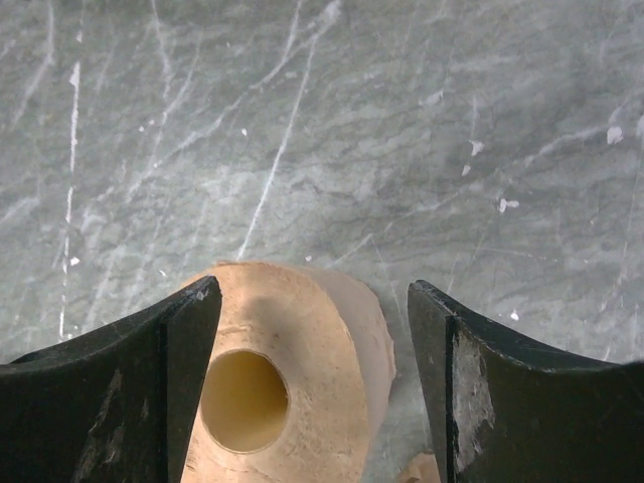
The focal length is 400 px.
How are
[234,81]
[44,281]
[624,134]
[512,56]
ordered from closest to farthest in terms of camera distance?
1. [624,134]
2. [512,56]
3. [234,81]
4. [44,281]

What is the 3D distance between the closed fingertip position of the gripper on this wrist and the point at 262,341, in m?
0.04

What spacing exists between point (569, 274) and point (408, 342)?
0.10 meters

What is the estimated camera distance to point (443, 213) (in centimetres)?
25.3

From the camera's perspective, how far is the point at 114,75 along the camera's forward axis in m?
0.33

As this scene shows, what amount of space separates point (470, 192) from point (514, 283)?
0.06m

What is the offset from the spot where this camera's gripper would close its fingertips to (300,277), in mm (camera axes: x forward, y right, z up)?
(9, -9, 1)

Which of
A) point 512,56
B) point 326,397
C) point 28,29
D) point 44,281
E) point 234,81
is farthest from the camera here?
point 28,29

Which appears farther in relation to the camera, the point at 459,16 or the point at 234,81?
the point at 234,81

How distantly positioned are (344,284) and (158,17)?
289 millimetres

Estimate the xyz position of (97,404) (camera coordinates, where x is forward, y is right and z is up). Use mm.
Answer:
(73, -43, -31)

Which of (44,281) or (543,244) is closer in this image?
(543,244)

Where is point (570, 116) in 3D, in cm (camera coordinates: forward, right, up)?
(24.1, 14.8, 7.5)

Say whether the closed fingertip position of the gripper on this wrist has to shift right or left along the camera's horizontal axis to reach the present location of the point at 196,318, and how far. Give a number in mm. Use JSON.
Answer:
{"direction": "left", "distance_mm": 39}

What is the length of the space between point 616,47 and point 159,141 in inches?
12.69

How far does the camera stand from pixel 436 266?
0.25 m

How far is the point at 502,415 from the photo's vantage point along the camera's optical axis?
68mm

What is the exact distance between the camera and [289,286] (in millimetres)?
159

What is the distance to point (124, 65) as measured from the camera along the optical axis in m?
0.33

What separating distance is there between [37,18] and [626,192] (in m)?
0.50

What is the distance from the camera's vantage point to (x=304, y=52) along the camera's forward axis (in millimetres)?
291

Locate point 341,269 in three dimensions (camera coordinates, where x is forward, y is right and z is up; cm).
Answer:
(26.5, 0.8, -2.0)

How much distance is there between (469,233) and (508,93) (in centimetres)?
9.4

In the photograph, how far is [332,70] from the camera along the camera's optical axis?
0.931ft

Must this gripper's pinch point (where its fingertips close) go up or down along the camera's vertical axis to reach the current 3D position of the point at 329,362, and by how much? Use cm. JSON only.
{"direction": "down", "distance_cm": 3.1}

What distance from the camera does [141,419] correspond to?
0.294ft

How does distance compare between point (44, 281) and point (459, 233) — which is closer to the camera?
point (459, 233)
